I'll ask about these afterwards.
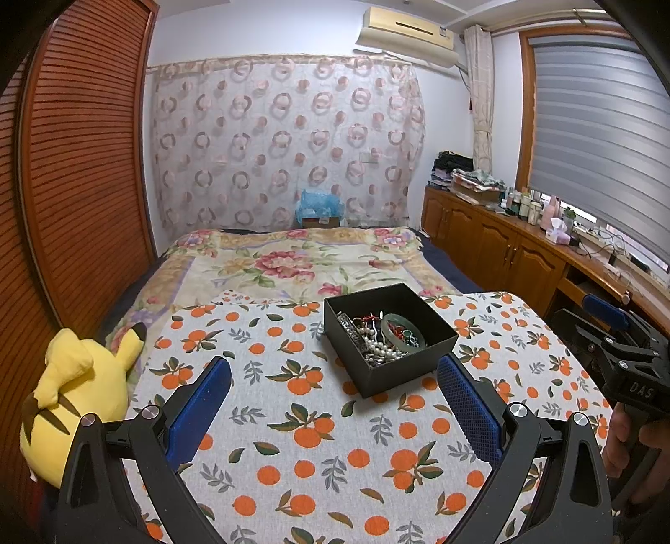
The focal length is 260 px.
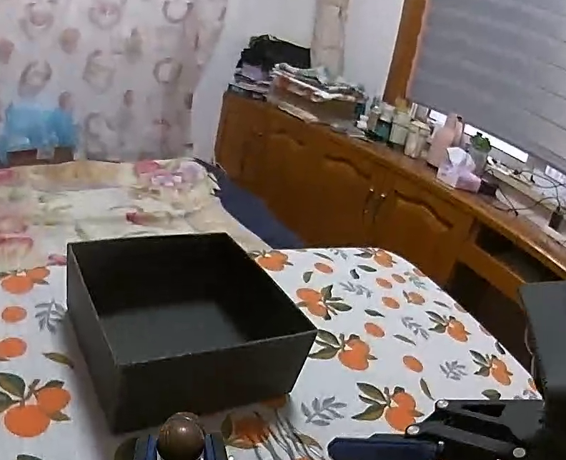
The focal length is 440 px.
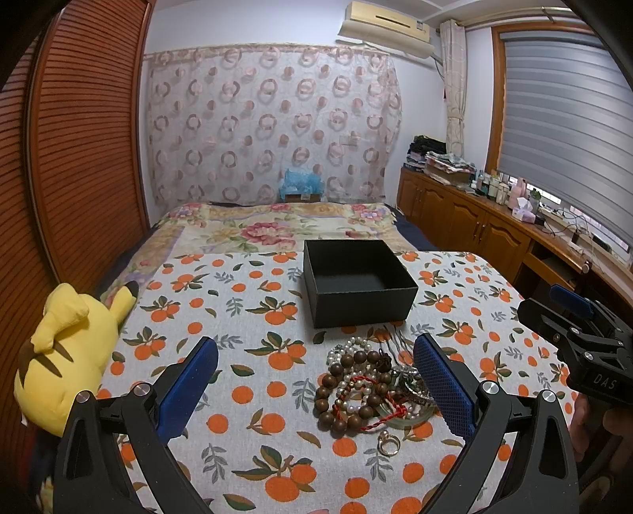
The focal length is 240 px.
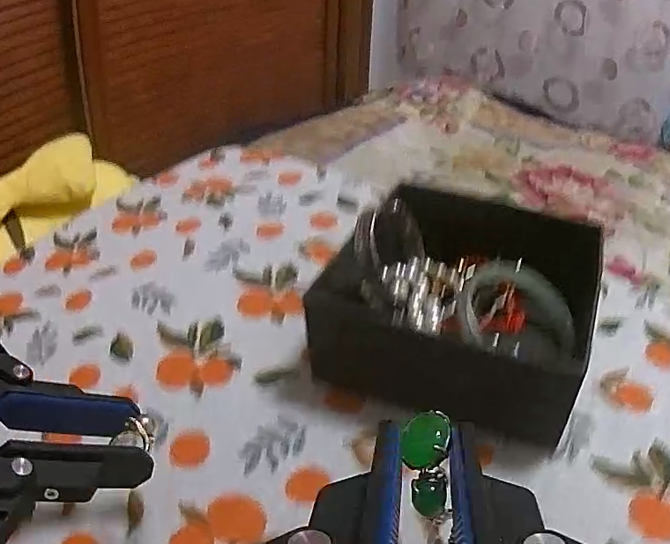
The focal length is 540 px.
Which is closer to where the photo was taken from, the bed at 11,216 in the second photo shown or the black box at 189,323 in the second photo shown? The black box.
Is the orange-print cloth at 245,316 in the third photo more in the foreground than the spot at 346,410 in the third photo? No.
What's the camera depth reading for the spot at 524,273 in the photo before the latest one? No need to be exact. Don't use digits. One hundred three centimetres.
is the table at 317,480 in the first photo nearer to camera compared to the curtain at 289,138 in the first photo Yes.
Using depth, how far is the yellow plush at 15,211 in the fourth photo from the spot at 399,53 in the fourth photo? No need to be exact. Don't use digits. Two hundred two centimetres.
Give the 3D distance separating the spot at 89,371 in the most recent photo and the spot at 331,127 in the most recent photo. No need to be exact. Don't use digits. Ninety-seven centimetres.
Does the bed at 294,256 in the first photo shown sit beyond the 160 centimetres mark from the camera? No.
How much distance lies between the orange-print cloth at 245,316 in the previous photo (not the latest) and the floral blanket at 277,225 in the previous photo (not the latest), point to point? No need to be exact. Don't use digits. One hundred three centimetres.
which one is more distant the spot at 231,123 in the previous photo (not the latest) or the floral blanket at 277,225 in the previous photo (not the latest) The spot at 231,123 in the previous photo (not the latest).
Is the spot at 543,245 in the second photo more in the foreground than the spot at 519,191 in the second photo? Yes.
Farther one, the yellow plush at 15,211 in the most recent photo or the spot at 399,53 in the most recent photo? The spot at 399,53 in the most recent photo.
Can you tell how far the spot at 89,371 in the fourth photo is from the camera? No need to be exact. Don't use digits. Twenty-nine centimetres.
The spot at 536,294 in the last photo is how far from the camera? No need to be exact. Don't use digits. Twenty-nine centimetres.
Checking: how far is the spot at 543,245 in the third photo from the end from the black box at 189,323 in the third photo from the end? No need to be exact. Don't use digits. One hundred twenty-nine centimetres.
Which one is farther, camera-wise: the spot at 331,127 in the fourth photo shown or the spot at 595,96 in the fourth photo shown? The spot at 595,96 in the fourth photo shown.
